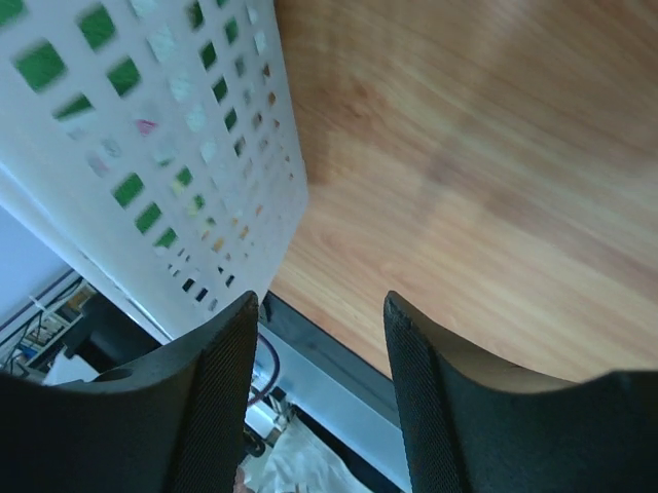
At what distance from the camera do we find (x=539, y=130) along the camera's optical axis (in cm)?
11.7

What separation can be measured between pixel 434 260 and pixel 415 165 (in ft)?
0.185

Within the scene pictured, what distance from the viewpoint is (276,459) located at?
3.672ft

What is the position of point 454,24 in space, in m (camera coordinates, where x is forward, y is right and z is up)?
(0.111, 0.037, 0.062)

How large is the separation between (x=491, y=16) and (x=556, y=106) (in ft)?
0.099

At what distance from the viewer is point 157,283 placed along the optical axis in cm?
12.9

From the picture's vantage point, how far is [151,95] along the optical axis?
10.6 cm

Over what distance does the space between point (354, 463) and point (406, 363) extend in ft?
3.585

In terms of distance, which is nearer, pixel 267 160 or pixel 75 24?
pixel 75 24

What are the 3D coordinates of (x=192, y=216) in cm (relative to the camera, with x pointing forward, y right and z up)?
(13.6, -4.5, 1.0)

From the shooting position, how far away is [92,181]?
0.097 meters

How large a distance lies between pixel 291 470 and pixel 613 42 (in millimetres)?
1206

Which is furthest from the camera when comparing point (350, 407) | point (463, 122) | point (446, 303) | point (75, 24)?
point (350, 407)

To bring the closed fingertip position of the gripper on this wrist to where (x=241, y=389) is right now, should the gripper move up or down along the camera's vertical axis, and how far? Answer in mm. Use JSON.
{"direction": "down", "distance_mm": 22}

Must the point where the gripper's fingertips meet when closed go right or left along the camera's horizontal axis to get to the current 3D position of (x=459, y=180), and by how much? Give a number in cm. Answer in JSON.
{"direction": "right", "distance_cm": 5.2}

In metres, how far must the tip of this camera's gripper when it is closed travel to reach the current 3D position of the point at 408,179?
0.063

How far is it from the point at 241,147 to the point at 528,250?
11.7 centimetres

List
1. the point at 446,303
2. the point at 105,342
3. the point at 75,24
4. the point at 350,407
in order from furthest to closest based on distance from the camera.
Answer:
1. the point at 350,407
2. the point at 105,342
3. the point at 446,303
4. the point at 75,24

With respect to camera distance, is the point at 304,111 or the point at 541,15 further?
the point at 304,111

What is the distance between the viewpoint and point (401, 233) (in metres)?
0.198

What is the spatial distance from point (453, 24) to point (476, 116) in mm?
29

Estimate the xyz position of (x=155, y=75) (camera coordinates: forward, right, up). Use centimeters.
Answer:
(10.6, -4.5, 4.5)

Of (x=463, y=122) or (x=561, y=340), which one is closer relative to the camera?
(x=463, y=122)

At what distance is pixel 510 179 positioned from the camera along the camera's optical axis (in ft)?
0.444

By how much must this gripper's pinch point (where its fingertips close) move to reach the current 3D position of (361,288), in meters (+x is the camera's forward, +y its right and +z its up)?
(0.121, 0.026, -0.009)

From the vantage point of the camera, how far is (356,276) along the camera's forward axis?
26.3 centimetres

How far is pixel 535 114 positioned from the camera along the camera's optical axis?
0.115 m
